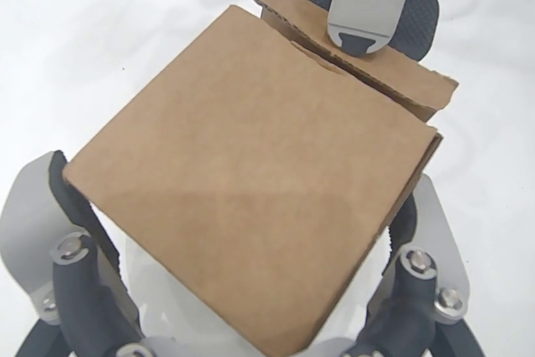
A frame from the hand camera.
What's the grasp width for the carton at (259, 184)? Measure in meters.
About 0.085 meters.
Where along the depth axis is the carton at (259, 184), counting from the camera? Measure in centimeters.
About 9.2 centimeters.
